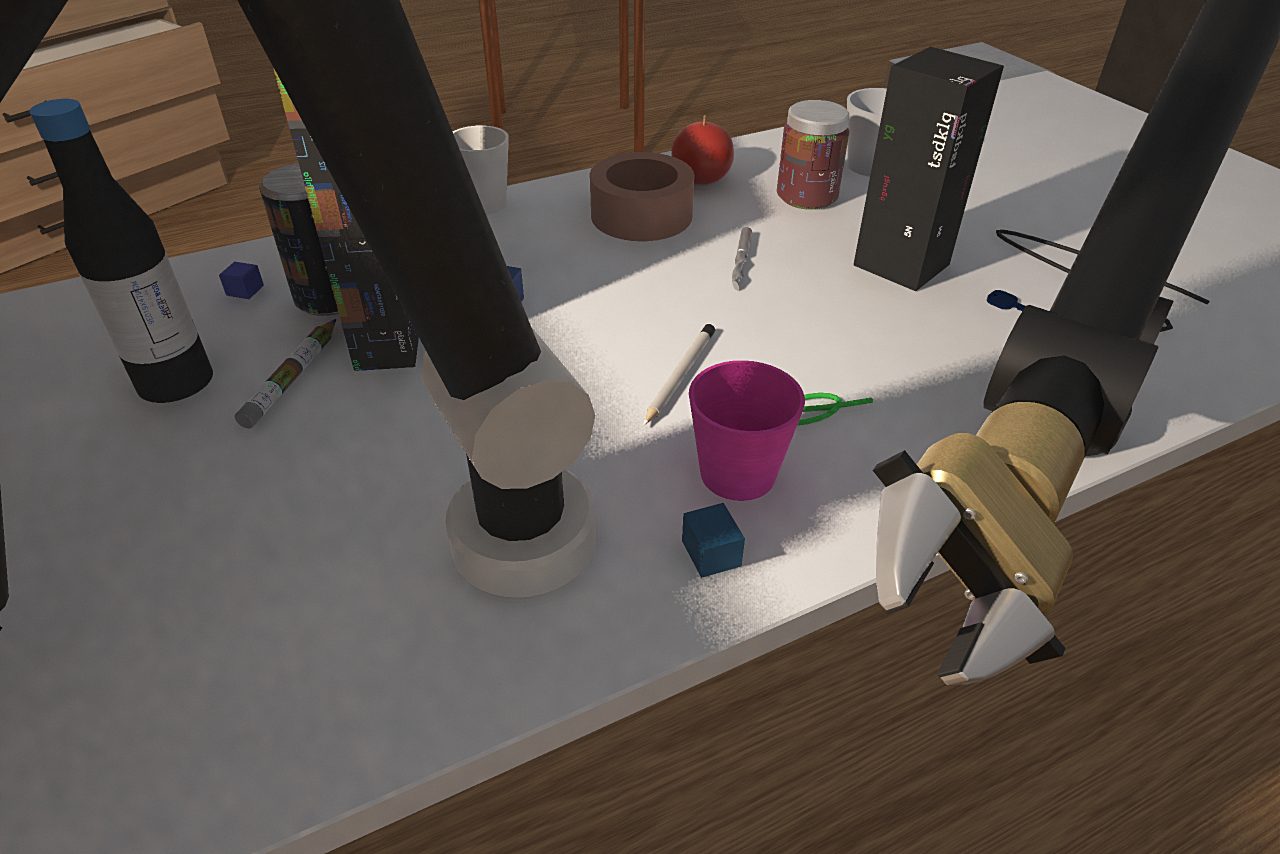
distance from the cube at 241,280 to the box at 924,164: 628 mm
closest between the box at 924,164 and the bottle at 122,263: the bottle
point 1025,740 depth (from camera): 1144 mm
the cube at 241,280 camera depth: 812 mm
